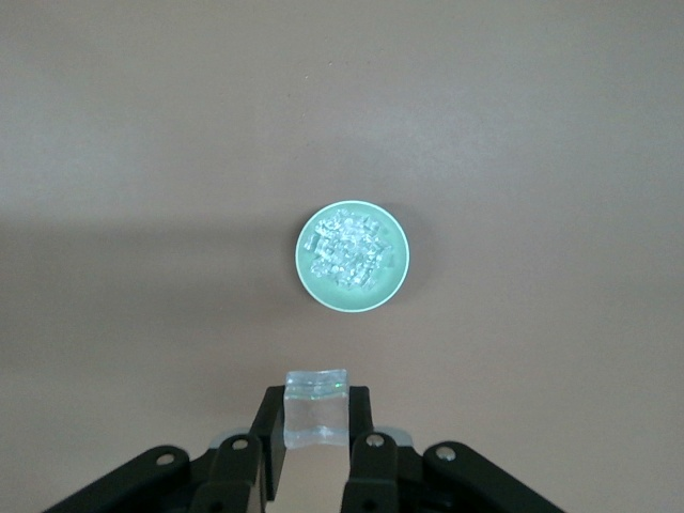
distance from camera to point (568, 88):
0.498 meters
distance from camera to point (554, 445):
0.589 meters
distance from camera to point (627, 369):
0.563 meters
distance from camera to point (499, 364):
0.568 meters
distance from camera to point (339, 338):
0.567 meters
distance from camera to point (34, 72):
0.512 meters
